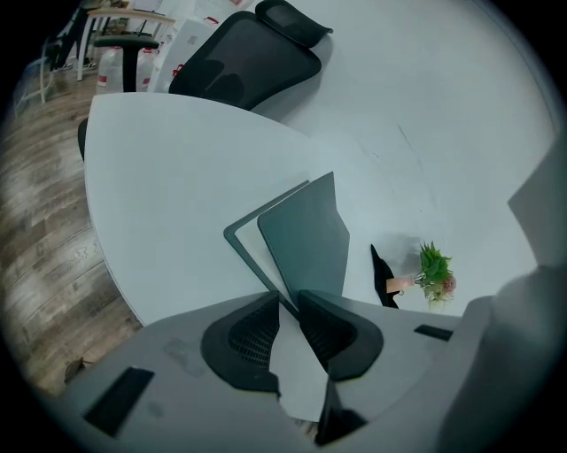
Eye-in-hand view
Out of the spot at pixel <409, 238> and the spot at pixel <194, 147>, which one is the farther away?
The more distant is the spot at pixel <409, 238>.
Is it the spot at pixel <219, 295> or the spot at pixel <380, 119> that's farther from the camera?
The spot at pixel <380, 119> is further away.
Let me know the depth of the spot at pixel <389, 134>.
The depth is 33.4 cm.
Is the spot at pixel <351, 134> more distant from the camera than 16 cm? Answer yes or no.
yes
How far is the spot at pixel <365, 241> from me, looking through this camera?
It's about 44.2 cm away.
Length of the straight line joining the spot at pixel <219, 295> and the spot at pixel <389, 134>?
Best guess: 59.4 cm.
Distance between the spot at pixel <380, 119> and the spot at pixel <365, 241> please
roughly 44.3 cm
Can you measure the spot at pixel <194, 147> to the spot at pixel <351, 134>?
50.4 cm
